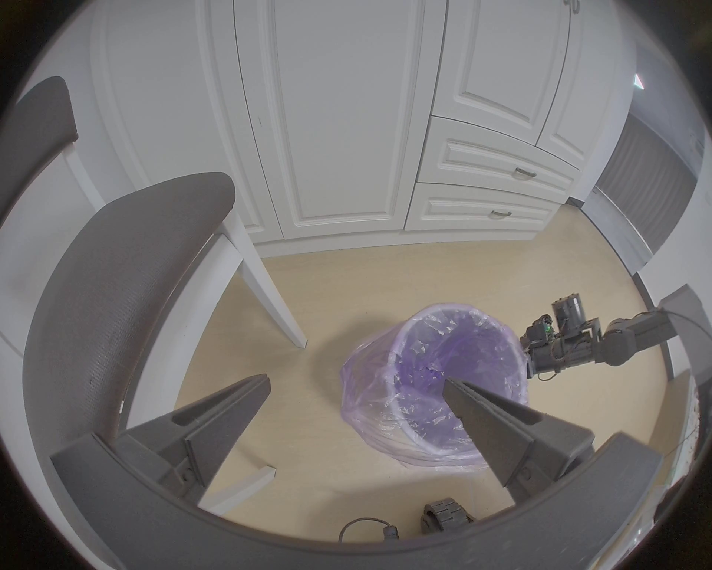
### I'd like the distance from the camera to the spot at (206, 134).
28.6 centimeters, roughly.

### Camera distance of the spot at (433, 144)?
Estimated at 39.4 centimeters.

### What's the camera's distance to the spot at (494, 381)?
Its depth is about 26.3 centimeters.

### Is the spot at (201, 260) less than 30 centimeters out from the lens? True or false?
true

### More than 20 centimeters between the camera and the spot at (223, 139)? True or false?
true

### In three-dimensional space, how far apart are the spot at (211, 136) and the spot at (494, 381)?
Looks like 74.8 centimeters.

